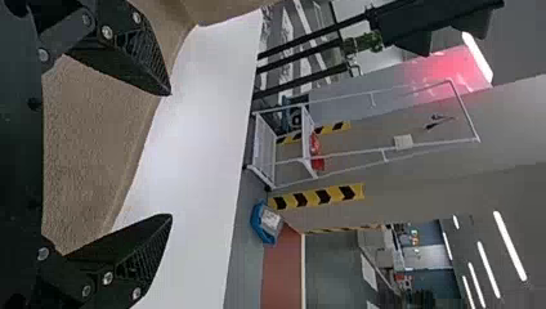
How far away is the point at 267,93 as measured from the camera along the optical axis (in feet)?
7.922

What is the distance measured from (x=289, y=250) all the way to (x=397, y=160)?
1308 millimetres

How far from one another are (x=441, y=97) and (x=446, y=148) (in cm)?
49.6

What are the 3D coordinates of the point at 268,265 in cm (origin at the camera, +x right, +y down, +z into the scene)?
(-7.0, 90.2, 223.4)

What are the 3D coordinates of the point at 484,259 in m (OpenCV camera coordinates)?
(5.052, 2.585, 6.740)

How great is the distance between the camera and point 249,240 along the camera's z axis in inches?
80.11

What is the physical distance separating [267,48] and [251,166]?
1721 millimetres

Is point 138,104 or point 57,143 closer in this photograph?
point 57,143

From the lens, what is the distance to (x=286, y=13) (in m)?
4.500

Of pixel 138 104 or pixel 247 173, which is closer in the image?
pixel 138 104

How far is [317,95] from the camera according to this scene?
9.237 feet

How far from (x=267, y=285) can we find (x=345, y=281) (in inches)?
112.73

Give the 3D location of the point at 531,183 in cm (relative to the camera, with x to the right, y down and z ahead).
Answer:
(174.1, 20.7, 190.1)

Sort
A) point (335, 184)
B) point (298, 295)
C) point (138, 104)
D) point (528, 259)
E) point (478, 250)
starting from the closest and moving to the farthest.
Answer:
point (138, 104) < point (335, 184) < point (298, 295) < point (528, 259) < point (478, 250)

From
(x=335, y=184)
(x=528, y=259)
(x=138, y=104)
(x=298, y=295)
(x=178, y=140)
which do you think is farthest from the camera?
(x=528, y=259)

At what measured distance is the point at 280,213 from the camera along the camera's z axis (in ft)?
8.170

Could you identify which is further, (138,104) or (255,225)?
(255,225)

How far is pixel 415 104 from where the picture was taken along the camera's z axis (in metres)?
2.277

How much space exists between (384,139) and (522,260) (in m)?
4.476

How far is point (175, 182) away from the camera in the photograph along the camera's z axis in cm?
35.4

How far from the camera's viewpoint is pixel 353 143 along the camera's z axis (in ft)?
7.714

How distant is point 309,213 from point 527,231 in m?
3.955

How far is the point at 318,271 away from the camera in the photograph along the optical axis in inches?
131.95
